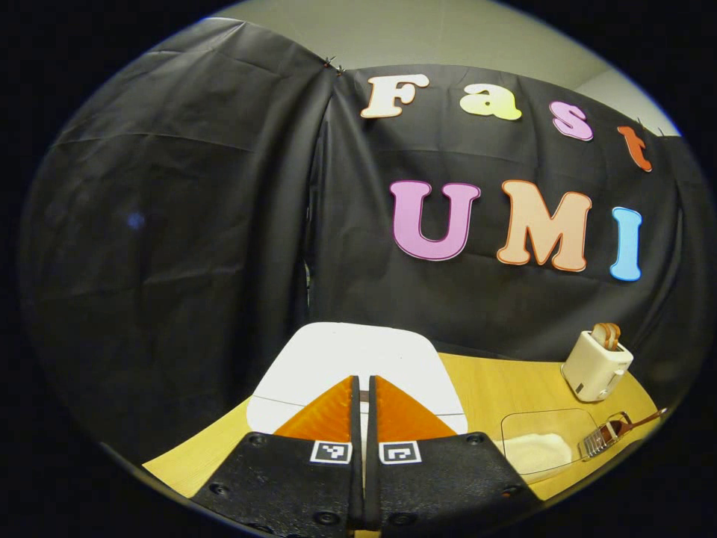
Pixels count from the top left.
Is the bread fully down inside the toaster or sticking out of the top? Sticking out of the top
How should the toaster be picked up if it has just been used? Unplug it and let it cool first
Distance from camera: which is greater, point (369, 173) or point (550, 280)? Point (369, 173)
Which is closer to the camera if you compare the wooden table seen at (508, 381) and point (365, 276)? The wooden table seen at (508, 381)
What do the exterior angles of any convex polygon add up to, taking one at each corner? They always add up to 360 degrees.
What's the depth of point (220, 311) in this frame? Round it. 55 cm
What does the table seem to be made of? Light-coloured wood
